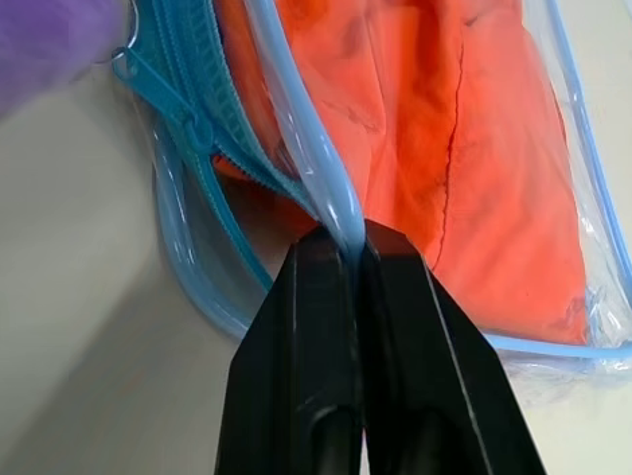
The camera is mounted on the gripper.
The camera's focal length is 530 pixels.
### I'd like the distance from the camera to the blue zip near <172, 104>.
Options: 104 mm | 51 mm | 73 mm
104 mm

### I'd like the distance from the camera to point <85, 298>.
Options: 90 mm | 57 mm
90 mm

### I'd like the distance from the camera to point <124, 259>.
Options: 52 mm | 26 mm | 102 mm | 201 mm
102 mm

### I'd like the distance from the camera to point <140, 248>.
Options: 32 mm | 104 mm | 17 mm | 57 mm
104 mm

### I'd like the distance from the camera to point <70, 106>.
Options: 177 mm | 104 mm
104 mm

### I'd like the distance from the camera to point <23, 423>.
Options: 80 mm | 42 mm
80 mm

### Estimate the distance that separates the blue zip near <172, 104> and point <153, 215>. [mm] Roughly is fine.
23 mm

